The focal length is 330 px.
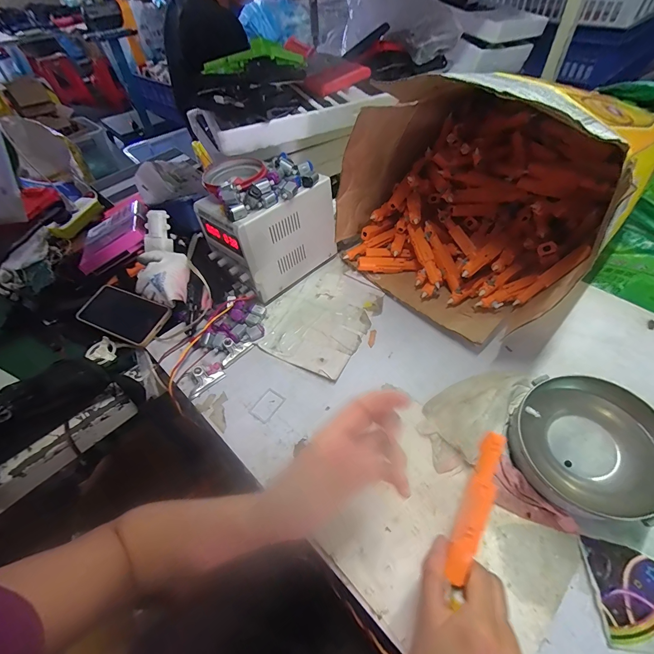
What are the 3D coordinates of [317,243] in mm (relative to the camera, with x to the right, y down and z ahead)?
(-16, -143, 574)

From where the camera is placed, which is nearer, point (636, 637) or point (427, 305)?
point (636, 637)

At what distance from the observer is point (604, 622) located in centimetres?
30.9

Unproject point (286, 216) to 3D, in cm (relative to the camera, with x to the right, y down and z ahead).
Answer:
(-6.0, -16.6, 50.0)

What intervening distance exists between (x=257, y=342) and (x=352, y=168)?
0.317 m

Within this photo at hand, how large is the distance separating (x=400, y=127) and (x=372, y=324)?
31.1cm

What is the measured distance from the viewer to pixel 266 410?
451mm

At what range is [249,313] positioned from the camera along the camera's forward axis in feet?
1.769

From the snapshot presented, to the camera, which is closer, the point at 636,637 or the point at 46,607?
the point at 46,607

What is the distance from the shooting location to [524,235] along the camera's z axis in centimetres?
53.3

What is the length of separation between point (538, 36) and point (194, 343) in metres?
1.277

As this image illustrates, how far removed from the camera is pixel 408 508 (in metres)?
0.383

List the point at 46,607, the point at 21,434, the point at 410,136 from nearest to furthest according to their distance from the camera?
1. the point at 46,607
2. the point at 21,434
3. the point at 410,136

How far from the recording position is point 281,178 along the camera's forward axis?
495 millimetres

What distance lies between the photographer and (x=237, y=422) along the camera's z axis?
0.441m

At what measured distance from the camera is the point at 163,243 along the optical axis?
0.558m

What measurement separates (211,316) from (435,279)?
0.360m

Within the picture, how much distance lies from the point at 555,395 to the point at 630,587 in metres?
0.187

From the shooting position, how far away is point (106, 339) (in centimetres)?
53.5

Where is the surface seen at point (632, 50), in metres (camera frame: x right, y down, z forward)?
(1.116, -1.008, 1.217)

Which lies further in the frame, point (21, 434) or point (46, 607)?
point (21, 434)

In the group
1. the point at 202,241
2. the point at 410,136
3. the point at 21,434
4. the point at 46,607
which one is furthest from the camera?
the point at 202,241

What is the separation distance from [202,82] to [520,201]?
602mm
